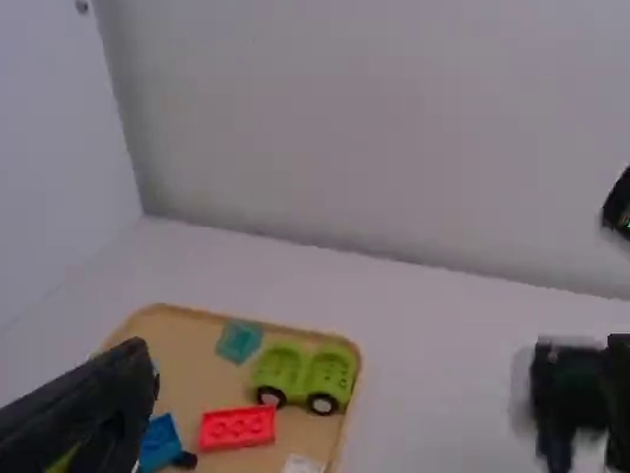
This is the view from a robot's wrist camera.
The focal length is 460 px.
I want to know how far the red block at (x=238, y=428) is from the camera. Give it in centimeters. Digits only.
40.0

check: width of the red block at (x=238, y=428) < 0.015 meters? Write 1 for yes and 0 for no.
0

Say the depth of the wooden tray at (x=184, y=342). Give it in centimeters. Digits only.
49.2

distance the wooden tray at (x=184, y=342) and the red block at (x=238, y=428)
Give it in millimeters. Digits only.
134

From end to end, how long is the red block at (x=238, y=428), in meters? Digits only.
0.064

